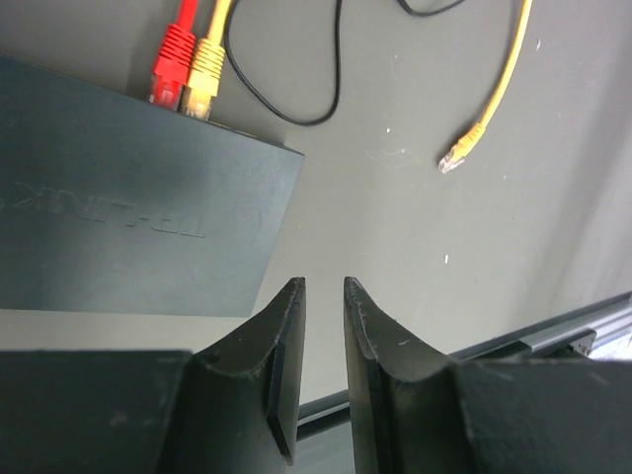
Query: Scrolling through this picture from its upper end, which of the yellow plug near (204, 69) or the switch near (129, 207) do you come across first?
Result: the yellow plug
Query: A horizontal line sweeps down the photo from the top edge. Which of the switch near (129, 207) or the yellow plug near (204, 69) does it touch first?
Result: the yellow plug
